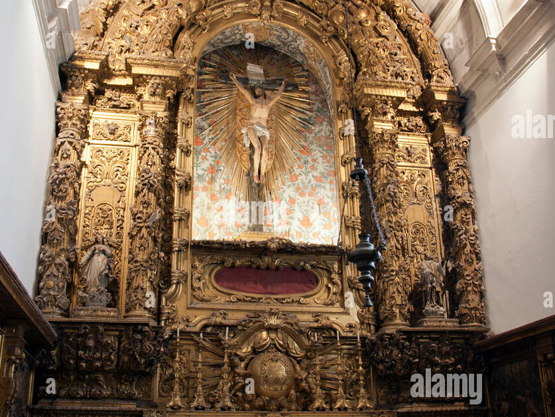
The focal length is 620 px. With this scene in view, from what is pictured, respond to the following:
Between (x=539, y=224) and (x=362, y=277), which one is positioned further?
(x=539, y=224)

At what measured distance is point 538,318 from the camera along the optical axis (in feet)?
28.3

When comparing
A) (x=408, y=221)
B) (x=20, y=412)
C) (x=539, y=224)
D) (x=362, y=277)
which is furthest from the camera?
(x=408, y=221)

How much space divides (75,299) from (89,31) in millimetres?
4576

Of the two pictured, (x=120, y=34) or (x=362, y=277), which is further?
(x=120, y=34)

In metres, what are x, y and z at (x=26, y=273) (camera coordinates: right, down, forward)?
(-3.39, 0.87, 8.22)

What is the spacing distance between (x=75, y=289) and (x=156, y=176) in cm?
212

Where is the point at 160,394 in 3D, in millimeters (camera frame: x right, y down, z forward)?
(-1708, 2705, 8859)

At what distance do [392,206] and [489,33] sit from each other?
129 inches

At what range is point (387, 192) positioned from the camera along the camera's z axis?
10293mm

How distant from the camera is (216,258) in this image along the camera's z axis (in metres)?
9.91

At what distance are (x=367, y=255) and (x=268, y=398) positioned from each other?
357cm

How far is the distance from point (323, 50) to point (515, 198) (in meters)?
4.49

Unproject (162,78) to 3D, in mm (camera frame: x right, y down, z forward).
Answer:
(-1915, -2161, 10441)

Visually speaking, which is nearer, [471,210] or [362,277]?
[362,277]

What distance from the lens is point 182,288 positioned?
9.60 metres

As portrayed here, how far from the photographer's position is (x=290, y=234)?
1083 cm

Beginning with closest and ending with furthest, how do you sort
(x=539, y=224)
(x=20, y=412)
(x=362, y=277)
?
1. (x=362, y=277)
2. (x=20, y=412)
3. (x=539, y=224)

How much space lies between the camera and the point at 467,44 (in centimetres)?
1129

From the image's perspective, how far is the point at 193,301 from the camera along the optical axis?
9.55 m

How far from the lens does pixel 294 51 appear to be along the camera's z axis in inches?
484

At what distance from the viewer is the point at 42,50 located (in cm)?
888

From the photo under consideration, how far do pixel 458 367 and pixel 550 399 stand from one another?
1.67 meters
